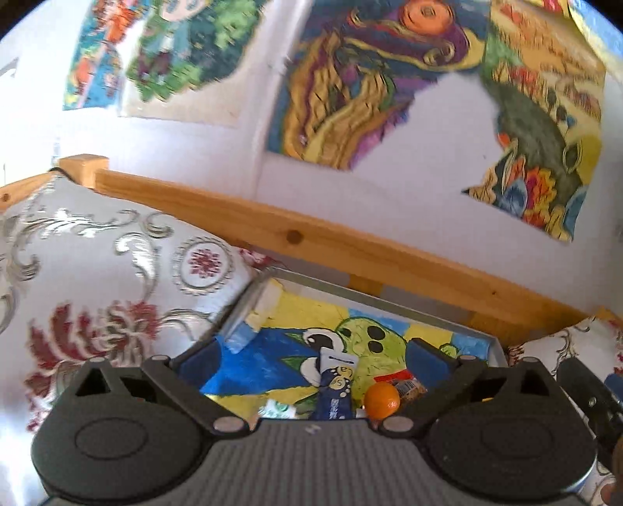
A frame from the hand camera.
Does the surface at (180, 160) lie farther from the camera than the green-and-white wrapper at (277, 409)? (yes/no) yes
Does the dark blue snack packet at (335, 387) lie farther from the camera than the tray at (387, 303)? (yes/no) no
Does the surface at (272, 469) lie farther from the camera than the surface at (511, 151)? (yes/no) no
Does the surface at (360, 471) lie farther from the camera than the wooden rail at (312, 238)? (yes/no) no
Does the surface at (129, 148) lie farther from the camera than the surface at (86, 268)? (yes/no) yes
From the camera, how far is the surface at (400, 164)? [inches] around 14.7 inches
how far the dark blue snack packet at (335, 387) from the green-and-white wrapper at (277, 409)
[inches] around 2.5 inches
